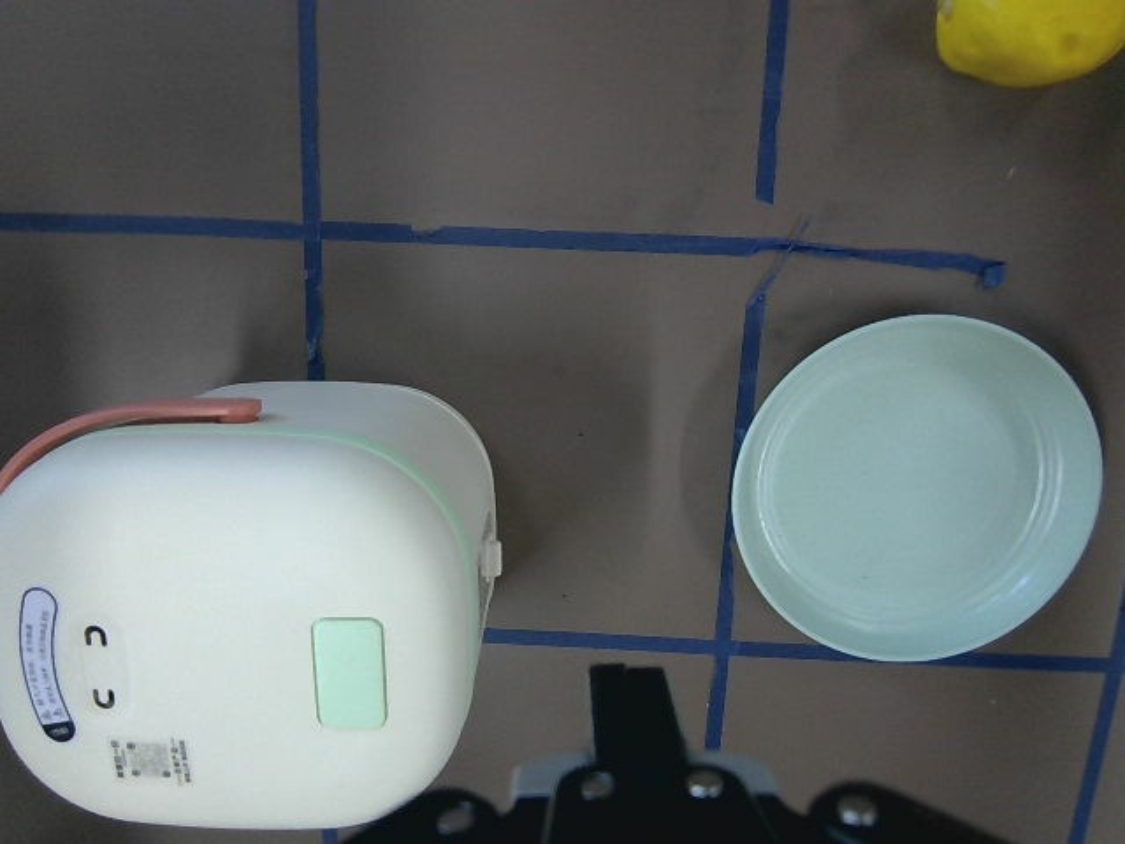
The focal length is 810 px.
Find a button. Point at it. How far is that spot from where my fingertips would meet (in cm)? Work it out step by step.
Where the fingertips would meet: pixel (628, 722), depth ≈ 16.0 cm
Button: pixel (348, 672), depth ≈ 29.9 cm
Ahead = object depth - fingertip depth = 29.9 - 16.0 = 13.9 cm
Right of the fingertips ≈ -9.3 cm
Down from the fingertips ≈ 3.4 cm
Straight-line distance = √(ahead² + right² + down²) = √(13.9² + (-9.3)² + 3.4²) = 17.1 cm
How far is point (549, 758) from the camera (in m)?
0.514
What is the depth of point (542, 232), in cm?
44.1
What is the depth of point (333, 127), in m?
0.432
